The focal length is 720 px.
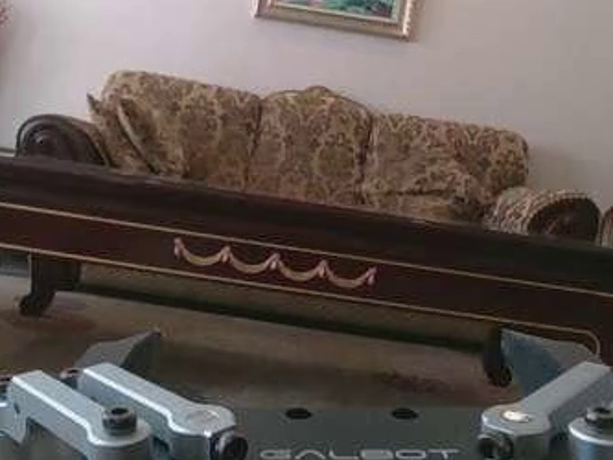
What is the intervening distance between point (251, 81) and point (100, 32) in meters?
0.81

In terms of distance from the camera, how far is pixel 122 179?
153.3cm

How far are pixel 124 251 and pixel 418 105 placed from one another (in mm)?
2375

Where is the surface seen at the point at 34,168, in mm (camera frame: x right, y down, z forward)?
(-581, -133, 1524)

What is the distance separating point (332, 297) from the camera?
1.61 meters

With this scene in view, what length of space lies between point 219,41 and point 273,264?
2.29 meters

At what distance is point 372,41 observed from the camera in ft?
11.92

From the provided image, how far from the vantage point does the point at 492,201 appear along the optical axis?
323.7 cm

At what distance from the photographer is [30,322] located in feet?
7.21

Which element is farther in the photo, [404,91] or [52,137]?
[404,91]

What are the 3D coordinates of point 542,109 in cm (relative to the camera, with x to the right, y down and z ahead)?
(120.6, -62.2, 366.3)

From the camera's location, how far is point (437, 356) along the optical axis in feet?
8.69

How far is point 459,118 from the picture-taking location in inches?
144.11

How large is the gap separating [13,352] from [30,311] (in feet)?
1.52

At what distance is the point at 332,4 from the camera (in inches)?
142.01

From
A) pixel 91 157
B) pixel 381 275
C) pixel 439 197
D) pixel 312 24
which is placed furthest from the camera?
pixel 312 24

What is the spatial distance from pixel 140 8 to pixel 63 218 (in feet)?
7.61

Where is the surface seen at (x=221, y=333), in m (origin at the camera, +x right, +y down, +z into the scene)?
(-0.286, 0.347, 2.464)

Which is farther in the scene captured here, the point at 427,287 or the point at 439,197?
the point at 439,197

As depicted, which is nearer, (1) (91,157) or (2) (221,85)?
(1) (91,157)

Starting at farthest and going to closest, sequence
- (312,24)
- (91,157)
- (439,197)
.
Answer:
(312,24) > (439,197) > (91,157)

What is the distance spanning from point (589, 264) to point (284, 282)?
68.0 cm

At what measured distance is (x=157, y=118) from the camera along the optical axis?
2.91m
